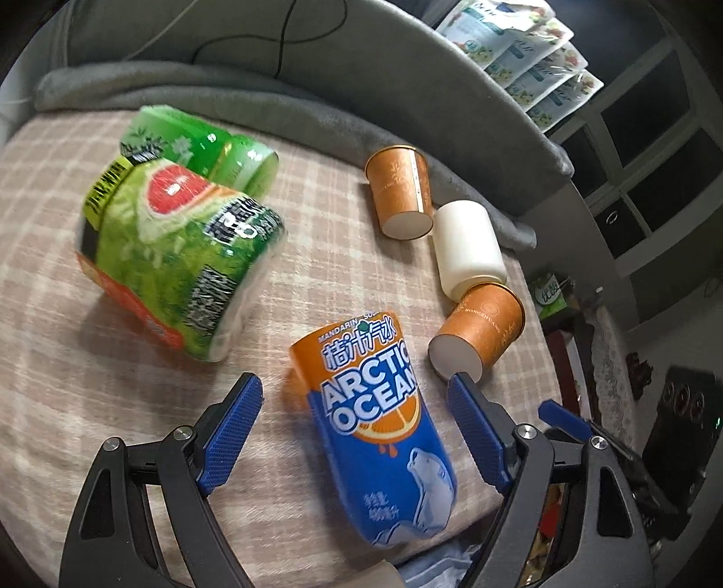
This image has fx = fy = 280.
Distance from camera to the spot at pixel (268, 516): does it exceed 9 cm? Yes
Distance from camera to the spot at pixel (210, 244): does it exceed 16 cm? No
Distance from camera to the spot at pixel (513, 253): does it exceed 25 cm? Yes
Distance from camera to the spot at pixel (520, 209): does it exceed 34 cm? Yes
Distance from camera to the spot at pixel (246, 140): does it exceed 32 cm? No
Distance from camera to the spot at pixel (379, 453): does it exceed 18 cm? No
